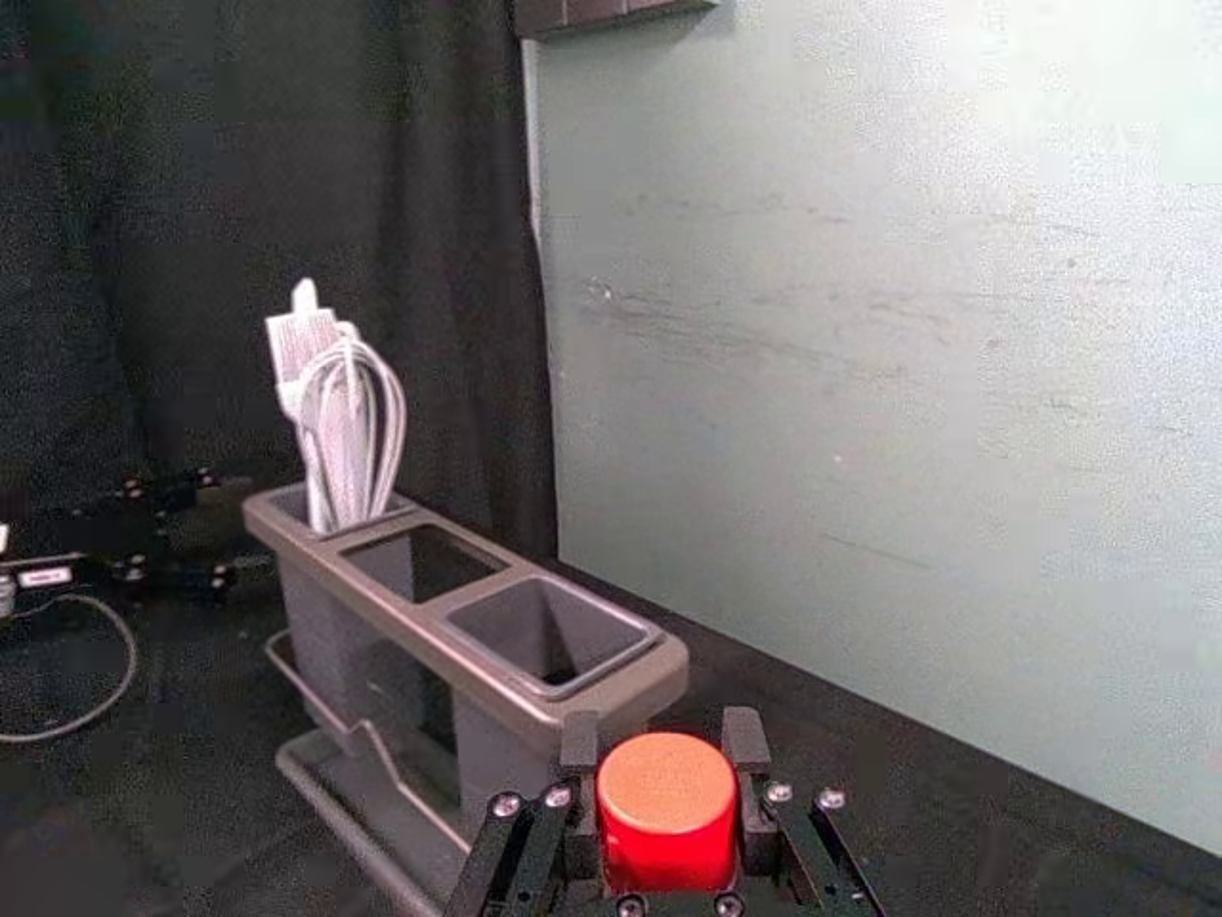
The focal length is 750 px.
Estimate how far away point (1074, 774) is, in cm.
69.2
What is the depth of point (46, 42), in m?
0.676
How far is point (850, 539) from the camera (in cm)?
78.8
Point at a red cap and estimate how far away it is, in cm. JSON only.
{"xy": [667, 795], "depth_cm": 13.4}
